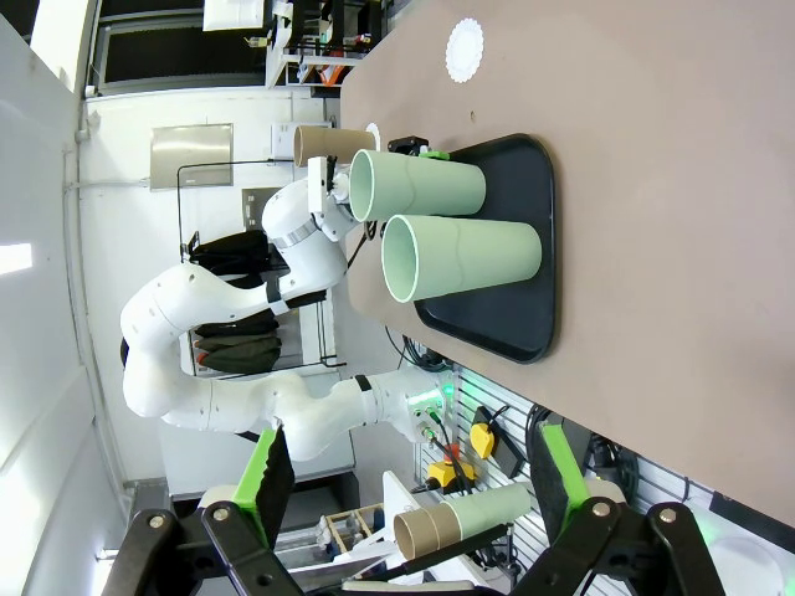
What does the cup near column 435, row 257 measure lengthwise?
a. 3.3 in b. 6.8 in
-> b
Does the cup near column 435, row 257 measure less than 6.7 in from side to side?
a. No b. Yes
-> b
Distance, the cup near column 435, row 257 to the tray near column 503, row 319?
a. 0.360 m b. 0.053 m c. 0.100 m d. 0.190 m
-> d
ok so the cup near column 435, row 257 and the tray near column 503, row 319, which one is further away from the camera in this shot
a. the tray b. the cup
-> a
